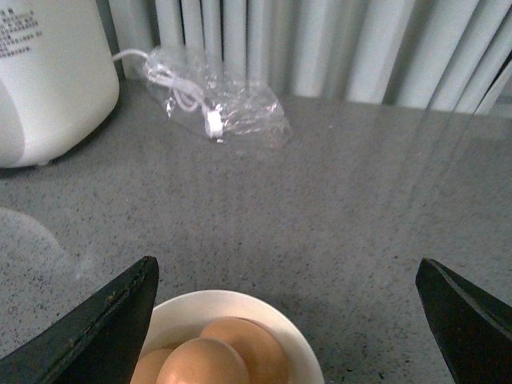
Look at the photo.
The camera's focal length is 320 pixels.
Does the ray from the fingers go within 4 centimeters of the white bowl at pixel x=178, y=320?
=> No.
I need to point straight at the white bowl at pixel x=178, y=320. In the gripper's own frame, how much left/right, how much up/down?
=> Left by 5.5 centimeters, then down by 9.0 centimeters.
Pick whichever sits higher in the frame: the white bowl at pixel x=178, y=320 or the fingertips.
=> The fingertips.
